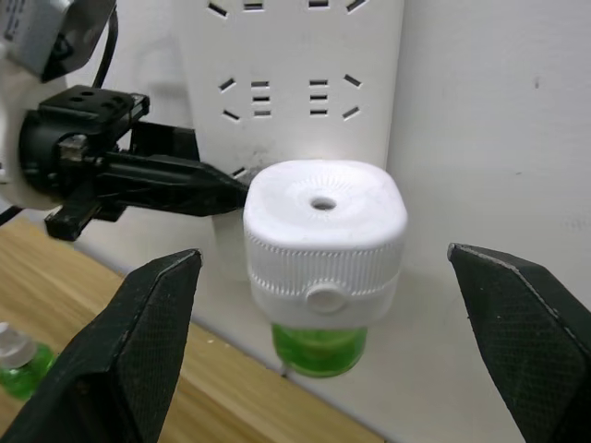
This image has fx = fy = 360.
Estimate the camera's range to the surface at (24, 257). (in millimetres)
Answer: 476
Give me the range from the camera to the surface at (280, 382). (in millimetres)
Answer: 350
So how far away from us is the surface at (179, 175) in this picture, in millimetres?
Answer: 160
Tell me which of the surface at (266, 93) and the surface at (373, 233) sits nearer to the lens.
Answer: surface at (373, 233)
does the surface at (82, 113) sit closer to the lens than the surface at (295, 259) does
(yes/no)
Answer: no
